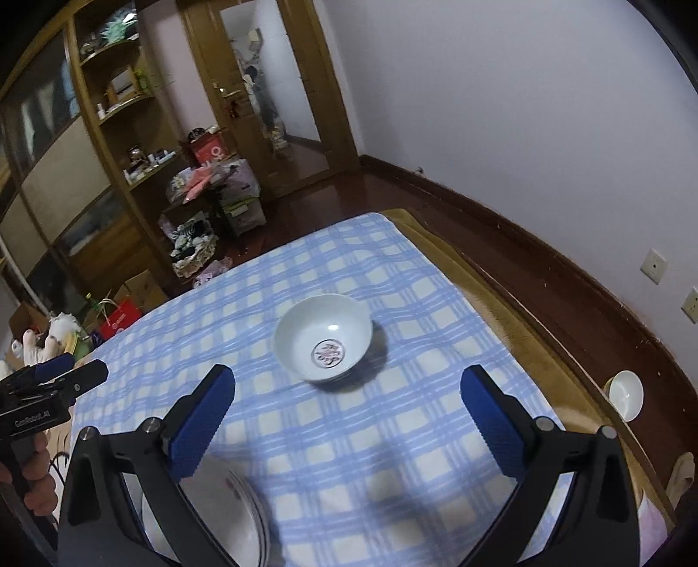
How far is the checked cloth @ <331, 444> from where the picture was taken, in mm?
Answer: 243mm
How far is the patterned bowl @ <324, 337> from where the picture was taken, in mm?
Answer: 340mm
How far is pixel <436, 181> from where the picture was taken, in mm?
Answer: 1362mm
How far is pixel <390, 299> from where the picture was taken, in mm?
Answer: 370mm
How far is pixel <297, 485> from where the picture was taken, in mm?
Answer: 215mm
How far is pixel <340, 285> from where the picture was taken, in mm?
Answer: 410mm
